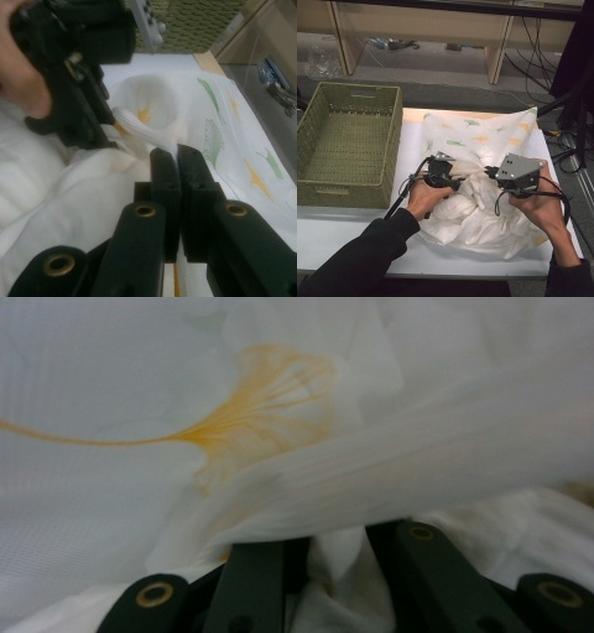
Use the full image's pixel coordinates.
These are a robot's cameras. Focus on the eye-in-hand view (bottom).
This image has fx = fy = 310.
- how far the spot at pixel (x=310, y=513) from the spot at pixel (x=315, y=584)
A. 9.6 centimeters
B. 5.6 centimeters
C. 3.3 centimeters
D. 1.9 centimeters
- D
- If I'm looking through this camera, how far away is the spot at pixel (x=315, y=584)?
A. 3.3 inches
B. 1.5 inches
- A
